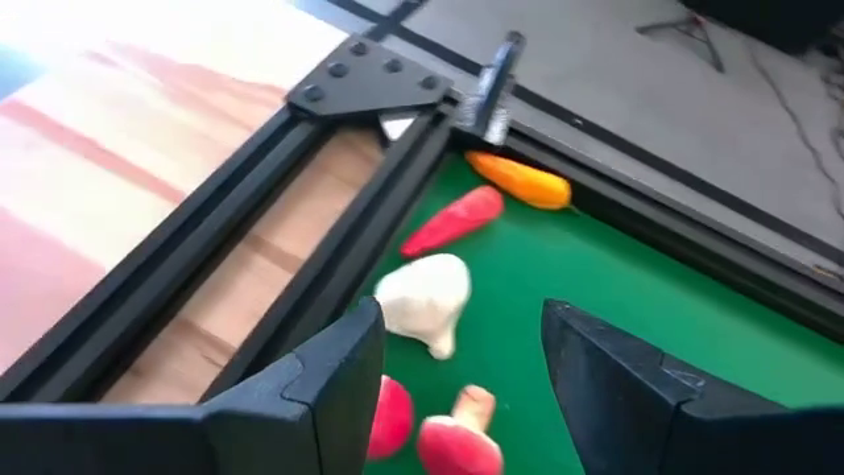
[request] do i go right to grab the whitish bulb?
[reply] no
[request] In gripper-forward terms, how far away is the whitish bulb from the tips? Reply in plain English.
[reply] 4.7 centimeters.
